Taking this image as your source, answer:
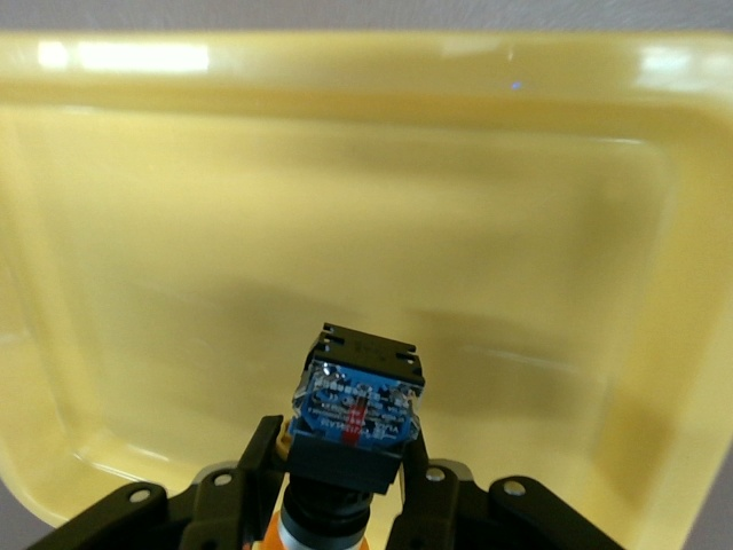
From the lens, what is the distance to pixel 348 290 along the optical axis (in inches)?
6.91

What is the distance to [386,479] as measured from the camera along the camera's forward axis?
12.4 cm

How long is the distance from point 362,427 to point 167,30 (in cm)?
14.9

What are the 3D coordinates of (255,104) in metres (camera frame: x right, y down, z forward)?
(-0.038, -0.058, 0.149)

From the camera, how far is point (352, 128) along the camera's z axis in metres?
0.148

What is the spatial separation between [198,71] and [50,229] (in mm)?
127

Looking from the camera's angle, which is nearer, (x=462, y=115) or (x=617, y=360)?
(x=462, y=115)

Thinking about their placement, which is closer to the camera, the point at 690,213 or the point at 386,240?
the point at 690,213

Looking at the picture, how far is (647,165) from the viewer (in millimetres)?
127

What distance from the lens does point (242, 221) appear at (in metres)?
0.177

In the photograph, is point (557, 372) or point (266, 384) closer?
point (557, 372)

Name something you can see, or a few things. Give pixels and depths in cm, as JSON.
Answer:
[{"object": "blue relay", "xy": [356, 416], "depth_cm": 12.2}]

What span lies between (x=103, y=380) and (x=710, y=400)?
0.275 m

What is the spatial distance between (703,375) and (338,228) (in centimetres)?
12.5

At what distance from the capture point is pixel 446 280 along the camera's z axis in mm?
162

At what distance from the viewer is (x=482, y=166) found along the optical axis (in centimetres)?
14.2

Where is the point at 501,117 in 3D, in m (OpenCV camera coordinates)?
(0.039, -0.047, 0.130)

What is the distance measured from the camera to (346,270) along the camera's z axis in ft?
0.565
